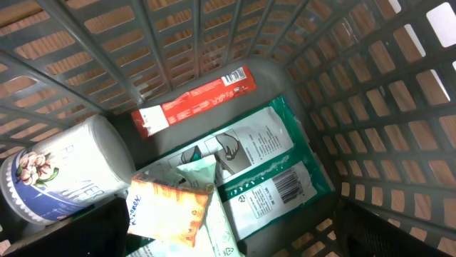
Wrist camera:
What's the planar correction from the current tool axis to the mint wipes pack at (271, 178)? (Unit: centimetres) 5.2 centimetres right / 10.8 centimetres down.
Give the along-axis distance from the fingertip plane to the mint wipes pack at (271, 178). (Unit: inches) Roughly 6.2 inches.
